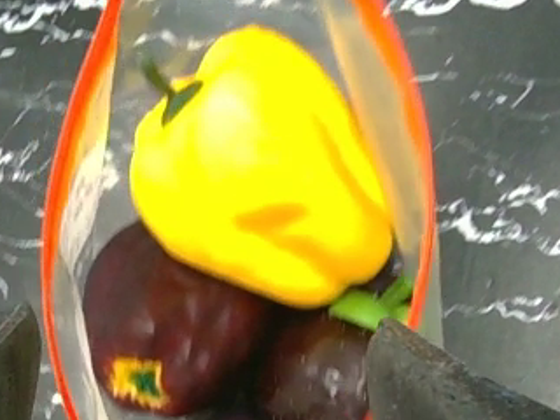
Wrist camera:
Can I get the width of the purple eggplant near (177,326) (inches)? 2.4 inches
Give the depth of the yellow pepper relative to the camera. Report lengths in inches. 8.8 inches
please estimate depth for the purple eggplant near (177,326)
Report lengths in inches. 9.8 inches
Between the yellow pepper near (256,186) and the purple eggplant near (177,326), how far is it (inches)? 2.2 inches
